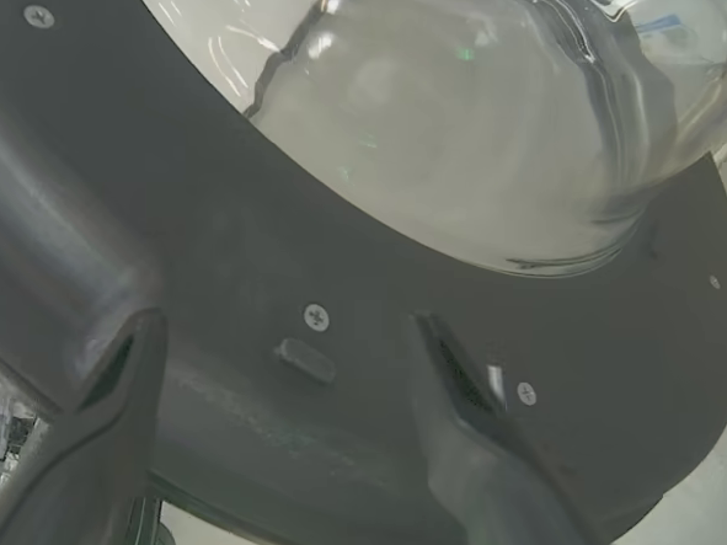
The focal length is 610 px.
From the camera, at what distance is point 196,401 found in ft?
0.423

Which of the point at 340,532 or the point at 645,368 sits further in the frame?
the point at 645,368

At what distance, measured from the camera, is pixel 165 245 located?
136 millimetres

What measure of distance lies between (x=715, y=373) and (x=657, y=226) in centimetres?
6.3

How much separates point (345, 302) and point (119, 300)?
0.194 feet

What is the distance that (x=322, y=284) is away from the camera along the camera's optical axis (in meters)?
0.160

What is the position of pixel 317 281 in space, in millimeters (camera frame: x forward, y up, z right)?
(159, -2, -12)

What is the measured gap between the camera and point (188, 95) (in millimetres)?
158

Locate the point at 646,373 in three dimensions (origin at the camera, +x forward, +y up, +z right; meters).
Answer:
(0.236, -0.037, 0.101)

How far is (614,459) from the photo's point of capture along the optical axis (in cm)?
20.9

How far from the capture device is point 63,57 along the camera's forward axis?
0.139 metres

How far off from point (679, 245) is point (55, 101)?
10.01 inches

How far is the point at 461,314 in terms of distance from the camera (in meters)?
0.189

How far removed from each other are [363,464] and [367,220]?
7.1 cm

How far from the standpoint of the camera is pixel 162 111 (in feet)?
0.495

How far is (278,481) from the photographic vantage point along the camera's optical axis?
132 millimetres

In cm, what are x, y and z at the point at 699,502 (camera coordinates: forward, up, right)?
(56.9, -20.2, 29.1)

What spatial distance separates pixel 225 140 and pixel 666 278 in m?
0.194

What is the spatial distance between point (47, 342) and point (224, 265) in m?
0.044
